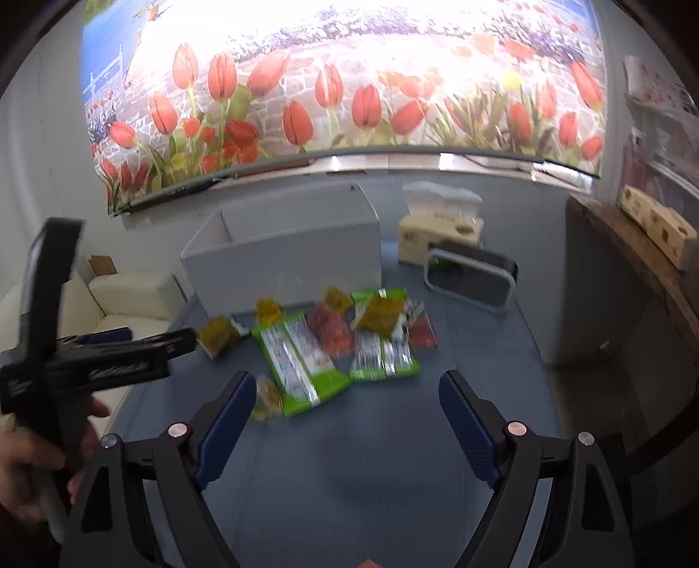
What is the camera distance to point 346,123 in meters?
0.443

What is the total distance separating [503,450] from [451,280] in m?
0.329

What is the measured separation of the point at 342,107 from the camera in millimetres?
422

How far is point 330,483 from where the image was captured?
0.203 m

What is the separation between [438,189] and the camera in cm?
36.9

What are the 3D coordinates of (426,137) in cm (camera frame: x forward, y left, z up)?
(43.7, -15.9, 32.1)

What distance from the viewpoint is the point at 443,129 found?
0.421m

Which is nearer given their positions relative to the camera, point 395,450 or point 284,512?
point 284,512

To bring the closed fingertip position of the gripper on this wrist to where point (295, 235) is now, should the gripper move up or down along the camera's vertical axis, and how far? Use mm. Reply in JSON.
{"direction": "up", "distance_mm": 122}

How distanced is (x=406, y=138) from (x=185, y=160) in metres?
0.521

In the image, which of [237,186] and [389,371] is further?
[237,186]

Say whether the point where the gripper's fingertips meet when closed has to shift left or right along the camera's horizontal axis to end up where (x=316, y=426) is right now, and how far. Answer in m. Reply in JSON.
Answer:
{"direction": "left", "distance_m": 0.030}

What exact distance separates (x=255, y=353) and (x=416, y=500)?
26.0cm

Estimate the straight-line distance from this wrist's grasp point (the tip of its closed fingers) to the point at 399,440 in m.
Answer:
0.149

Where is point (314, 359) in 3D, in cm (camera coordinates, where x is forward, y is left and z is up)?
(29.0, 3.4, -6.3)

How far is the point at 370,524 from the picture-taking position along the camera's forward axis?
16.9cm

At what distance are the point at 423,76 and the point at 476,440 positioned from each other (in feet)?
1.828

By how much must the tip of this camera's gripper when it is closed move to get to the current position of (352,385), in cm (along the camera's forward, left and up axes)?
(15.8, -0.7, -5.6)

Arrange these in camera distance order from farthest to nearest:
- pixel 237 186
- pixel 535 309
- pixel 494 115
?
1. pixel 535 309
2. pixel 237 186
3. pixel 494 115

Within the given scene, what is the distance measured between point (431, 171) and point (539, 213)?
0.974 feet

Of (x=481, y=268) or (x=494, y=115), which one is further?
(x=494, y=115)

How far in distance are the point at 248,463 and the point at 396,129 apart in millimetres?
575

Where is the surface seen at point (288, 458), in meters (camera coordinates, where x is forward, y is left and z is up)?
(0.225, 0.054, -0.152)

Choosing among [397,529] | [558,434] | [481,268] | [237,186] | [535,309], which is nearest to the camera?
[397,529]

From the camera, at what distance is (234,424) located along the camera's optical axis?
0.283 ft

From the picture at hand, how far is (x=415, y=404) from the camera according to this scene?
259 mm

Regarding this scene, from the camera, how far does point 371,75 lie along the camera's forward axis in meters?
0.371
